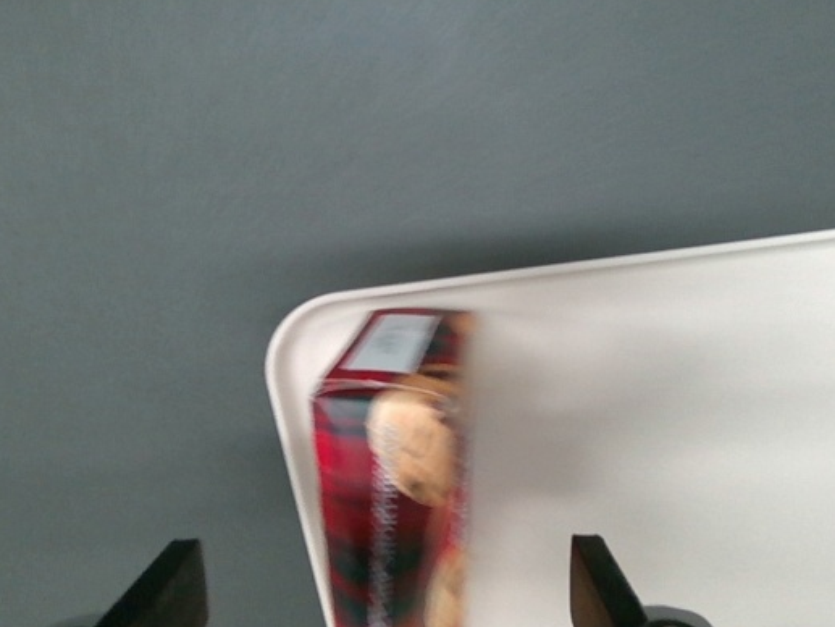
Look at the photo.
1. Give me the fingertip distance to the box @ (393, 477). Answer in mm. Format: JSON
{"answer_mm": 47}
